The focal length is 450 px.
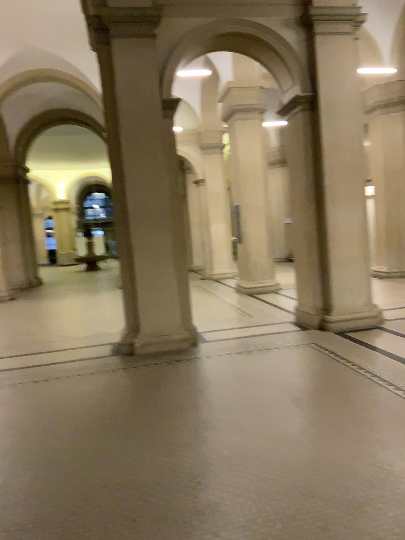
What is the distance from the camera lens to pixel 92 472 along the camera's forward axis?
287 cm

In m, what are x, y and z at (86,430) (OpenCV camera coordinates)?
(-0.91, 1.31, 3.54)

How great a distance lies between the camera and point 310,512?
229 cm

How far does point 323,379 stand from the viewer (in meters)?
4.24

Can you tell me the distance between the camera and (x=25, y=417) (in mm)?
3920

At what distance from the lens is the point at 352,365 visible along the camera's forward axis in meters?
4.59

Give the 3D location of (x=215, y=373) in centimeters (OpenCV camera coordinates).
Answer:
(14, 114, 470)

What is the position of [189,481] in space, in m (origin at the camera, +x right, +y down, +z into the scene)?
(-0.07, 1.30, 2.69)

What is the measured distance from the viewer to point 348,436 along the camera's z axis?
306cm

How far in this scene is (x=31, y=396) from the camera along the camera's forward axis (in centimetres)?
445

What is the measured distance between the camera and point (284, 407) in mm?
3664

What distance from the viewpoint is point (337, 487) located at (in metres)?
2.49

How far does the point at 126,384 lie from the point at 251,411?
4.91ft

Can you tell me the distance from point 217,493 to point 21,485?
124 centimetres
